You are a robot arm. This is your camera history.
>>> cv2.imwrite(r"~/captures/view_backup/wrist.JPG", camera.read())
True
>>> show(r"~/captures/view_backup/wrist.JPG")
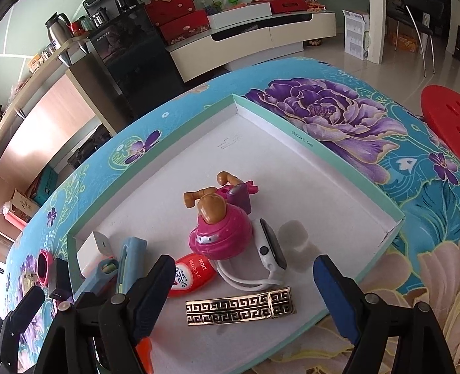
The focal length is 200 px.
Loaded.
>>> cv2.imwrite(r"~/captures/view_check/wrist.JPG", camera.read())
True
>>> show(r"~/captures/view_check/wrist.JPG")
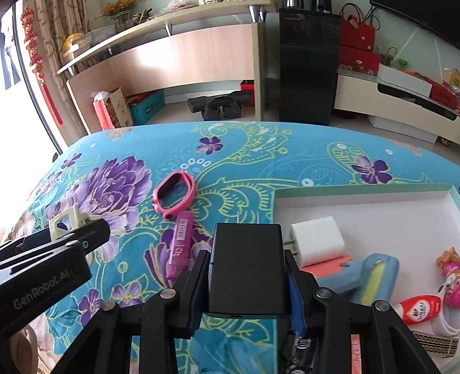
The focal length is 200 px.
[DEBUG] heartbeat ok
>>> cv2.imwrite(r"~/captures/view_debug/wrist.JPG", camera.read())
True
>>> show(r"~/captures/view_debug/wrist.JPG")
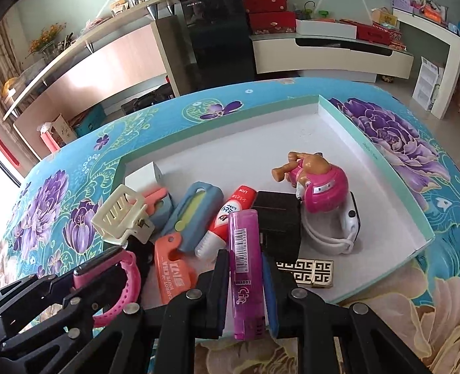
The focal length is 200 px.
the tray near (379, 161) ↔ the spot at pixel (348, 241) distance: 0.10 meters
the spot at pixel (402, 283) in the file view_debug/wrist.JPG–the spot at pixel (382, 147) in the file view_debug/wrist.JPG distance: 0.17 meters
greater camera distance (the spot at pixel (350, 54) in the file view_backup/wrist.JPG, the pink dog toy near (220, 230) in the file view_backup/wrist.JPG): the spot at pixel (350, 54) in the file view_backup/wrist.JPG
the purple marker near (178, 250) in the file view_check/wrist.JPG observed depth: 0.19 meters
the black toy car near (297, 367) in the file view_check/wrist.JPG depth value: 0.09 meters
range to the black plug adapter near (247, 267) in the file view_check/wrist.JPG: 0.09 meters
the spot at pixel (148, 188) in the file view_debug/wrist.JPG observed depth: 0.21 meters
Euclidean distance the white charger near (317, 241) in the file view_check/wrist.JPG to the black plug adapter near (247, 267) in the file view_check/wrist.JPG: 0.09 meters
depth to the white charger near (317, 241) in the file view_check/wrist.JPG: 0.16 meters
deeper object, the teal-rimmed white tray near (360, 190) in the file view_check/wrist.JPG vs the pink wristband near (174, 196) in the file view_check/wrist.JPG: the pink wristband
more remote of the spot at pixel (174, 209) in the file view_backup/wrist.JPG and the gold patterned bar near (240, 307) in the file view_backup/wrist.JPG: the spot at pixel (174, 209) in the file view_backup/wrist.JPG
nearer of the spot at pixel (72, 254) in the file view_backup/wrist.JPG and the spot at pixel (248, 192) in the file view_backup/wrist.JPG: the spot at pixel (248, 192) in the file view_backup/wrist.JPG
